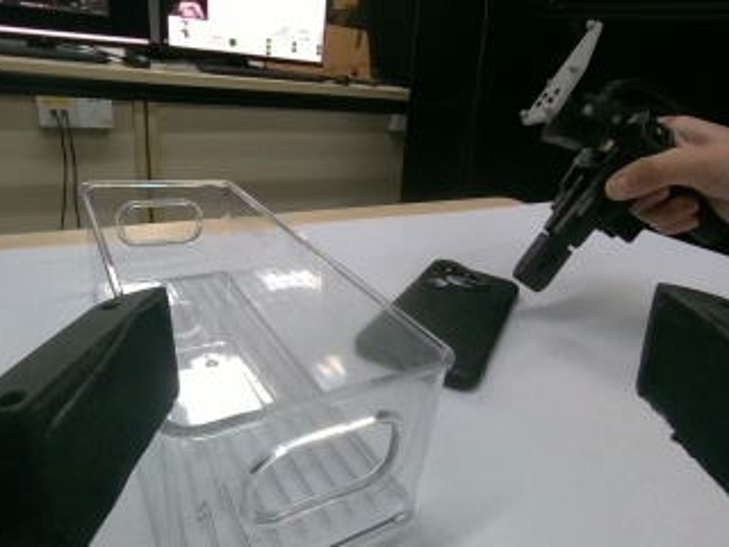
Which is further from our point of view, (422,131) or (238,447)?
(422,131)

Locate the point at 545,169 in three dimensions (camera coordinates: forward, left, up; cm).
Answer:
(158.9, -58.0, 33.3)

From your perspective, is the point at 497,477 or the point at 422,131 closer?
the point at 497,477

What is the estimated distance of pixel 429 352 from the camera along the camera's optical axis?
0.180 metres

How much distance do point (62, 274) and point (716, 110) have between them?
4.657ft

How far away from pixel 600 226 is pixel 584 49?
0.391 feet

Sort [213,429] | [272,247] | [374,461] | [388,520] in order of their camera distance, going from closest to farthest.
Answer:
[213,429], [388,520], [374,461], [272,247]

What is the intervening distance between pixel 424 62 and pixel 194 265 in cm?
132.2

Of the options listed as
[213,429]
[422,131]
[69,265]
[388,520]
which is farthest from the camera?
[422,131]

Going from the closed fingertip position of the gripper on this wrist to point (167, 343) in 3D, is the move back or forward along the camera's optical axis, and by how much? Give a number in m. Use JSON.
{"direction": "back", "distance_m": 0.026}

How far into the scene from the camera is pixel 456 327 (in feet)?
1.082

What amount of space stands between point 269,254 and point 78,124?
1.269 m

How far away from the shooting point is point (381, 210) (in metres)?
0.665

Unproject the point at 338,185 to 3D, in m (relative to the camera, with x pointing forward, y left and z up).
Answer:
(1.946, 0.104, 0.345)

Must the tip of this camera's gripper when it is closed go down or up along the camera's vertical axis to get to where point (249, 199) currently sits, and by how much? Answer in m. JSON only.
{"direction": "up", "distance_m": 0.056}

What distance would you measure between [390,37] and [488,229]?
1963 millimetres

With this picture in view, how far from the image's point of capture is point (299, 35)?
6.319 ft

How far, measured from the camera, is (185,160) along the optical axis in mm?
1535

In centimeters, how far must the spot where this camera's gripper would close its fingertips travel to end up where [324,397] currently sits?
4.8

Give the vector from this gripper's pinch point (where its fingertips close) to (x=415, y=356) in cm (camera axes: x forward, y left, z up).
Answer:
(7.5, -1.1, -2.4)

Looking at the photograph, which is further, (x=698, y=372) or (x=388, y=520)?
(x=388, y=520)

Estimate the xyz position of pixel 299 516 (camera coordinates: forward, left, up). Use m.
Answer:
(0.160, 0.021, -0.079)

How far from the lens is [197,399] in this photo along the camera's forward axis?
0.832ft

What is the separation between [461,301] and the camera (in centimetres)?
36.5

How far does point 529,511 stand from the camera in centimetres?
20.6

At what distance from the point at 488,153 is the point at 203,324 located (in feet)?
5.026

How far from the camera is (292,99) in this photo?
125.6 cm
